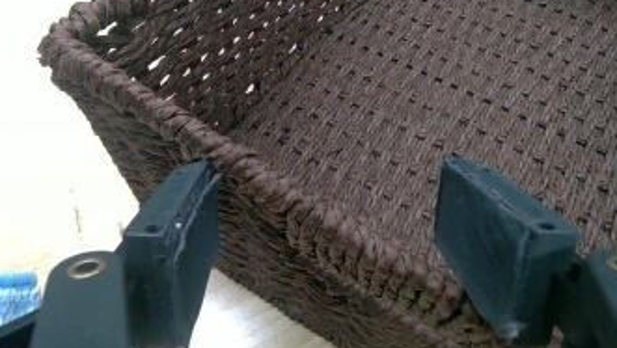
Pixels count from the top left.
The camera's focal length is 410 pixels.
Is point 150,43 less than 7.3cm from the camera?
Options: Yes | No
No
Compute the depth of point 164,209 in camera coordinates.
Options: 13cm | 8cm | 5cm
8cm
I need to know: is point 345,252 nearer the camera than point 314,123 is?
Options: No | Yes
Yes
